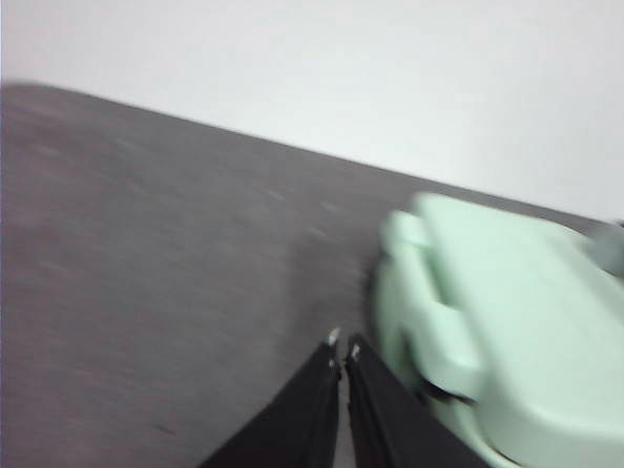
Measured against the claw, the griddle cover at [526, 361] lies right.
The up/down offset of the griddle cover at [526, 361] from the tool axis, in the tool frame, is 7 cm down.
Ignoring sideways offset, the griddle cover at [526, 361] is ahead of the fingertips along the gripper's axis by 10 cm.
